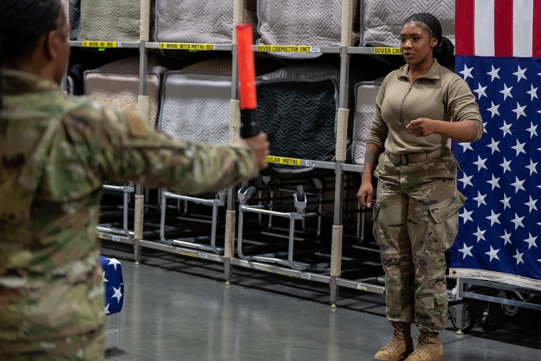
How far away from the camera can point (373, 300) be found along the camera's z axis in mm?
5964

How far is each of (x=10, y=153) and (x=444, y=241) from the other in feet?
9.49

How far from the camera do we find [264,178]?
7.39 m

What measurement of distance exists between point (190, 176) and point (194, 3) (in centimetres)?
496

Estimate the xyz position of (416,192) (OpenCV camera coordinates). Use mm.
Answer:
(752, 64, 4167)

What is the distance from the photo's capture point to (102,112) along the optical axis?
1.74 metres

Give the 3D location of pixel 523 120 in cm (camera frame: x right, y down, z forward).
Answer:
(145, -35, 463)

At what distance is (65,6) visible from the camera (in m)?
7.41

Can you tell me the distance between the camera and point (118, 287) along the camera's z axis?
14.4 ft

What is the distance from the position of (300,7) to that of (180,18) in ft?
4.21

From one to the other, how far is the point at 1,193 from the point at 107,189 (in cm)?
601

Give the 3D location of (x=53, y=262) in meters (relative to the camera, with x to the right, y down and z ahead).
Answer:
(-0.47, 0.18, 1.74)

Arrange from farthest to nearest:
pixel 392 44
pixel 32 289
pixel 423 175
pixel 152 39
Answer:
pixel 152 39
pixel 392 44
pixel 423 175
pixel 32 289

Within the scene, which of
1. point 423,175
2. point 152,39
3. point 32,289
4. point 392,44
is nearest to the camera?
point 32,289

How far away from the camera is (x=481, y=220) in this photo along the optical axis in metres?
4.82

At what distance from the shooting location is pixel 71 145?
5.62 ft

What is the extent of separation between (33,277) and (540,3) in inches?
143

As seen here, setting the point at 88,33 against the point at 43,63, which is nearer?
the point at 43,63

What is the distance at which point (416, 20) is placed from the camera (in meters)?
4.16

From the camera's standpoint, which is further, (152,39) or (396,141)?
(152,39)

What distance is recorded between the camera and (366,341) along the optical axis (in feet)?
15.8

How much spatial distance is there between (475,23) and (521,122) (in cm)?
64

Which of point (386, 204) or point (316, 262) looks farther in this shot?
point (316, 262)
